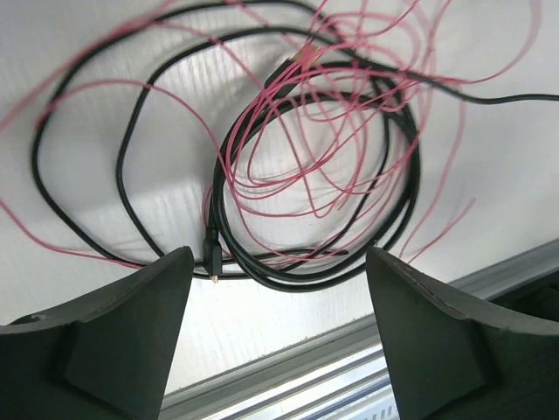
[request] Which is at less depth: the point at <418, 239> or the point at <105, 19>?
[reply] the point at <105, 19>
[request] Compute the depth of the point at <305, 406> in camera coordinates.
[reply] 316mm
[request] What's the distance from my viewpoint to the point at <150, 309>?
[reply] 106mm
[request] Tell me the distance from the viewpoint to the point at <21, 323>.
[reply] 73mm
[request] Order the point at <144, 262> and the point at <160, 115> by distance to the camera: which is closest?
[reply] the point at <160, 115>
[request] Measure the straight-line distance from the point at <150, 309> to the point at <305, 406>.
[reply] 263mm
